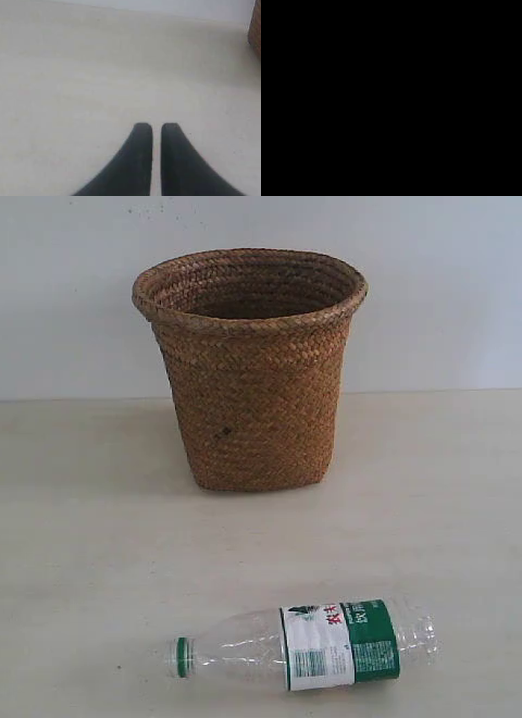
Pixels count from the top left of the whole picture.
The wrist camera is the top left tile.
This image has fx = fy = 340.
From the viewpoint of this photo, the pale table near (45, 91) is 43.3 cm away.
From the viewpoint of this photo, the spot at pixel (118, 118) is 40.6 cm away.
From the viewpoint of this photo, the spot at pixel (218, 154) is 37.4 cm away.
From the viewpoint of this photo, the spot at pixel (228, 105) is 44.5 cm away.
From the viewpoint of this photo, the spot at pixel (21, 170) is 33.8 cm away.
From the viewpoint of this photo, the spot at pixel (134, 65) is 49.8 cm away.
